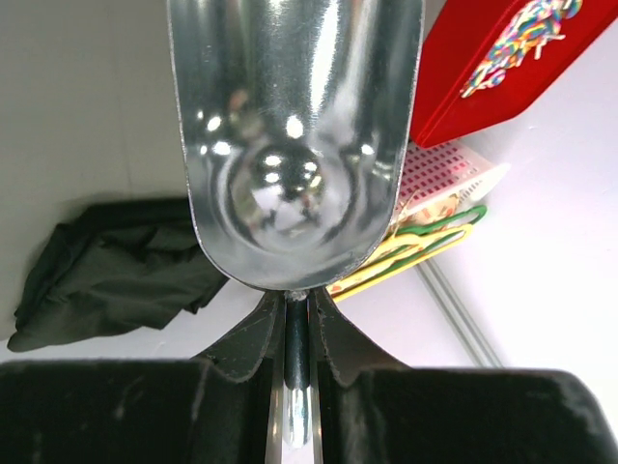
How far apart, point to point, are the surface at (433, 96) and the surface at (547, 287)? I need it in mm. Looks like 396 millimeters.
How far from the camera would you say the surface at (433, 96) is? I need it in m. Depth: 0.365 meters.
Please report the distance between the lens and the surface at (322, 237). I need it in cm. Depth: 12.2 centimeters.
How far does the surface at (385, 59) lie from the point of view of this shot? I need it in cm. It's 10.1 centimeters away.
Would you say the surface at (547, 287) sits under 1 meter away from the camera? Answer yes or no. Yes.
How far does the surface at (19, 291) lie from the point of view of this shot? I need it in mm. Roughly 385 millimeters.
